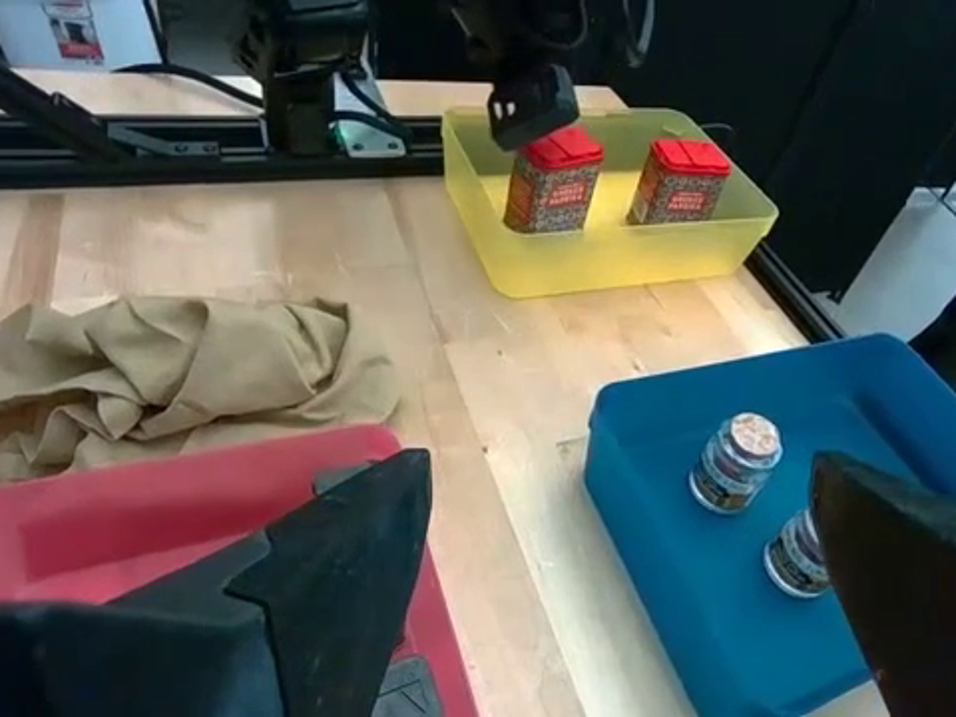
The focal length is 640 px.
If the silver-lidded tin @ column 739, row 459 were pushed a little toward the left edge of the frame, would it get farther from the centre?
no
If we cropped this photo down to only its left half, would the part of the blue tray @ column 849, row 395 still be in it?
no
